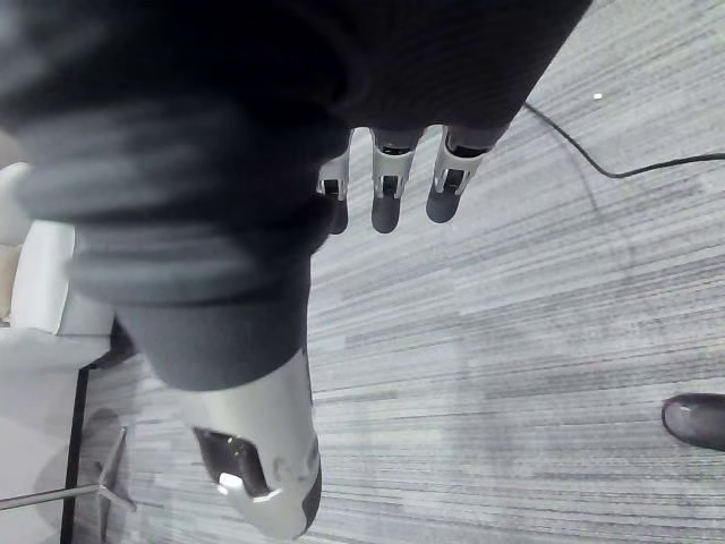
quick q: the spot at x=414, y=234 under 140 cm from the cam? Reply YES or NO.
YES

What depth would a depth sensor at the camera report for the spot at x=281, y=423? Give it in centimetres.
6.1

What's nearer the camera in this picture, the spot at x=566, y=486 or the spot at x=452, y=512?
spot at x=566, y=486

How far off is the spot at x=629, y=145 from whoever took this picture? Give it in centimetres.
54.0

